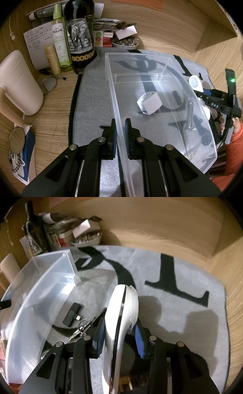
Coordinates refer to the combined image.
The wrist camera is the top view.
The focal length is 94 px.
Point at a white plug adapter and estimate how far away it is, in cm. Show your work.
Position in the image: (149, 105)
Opposite edges: (139, 108), (159, 97)
Size in the image = √((159 − 139)² + (108 − 97)²) = 23 px
Actual size ≈ 4.2 cm
Distance from the camera = focal length × actual size / size in the image = 94 × 4.2 / 23 = 17.2 cm
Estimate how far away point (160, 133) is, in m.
0.170
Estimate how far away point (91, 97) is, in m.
0.198
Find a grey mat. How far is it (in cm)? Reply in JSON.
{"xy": [91, 93], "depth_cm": 20.2}
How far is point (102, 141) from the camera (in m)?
0.076
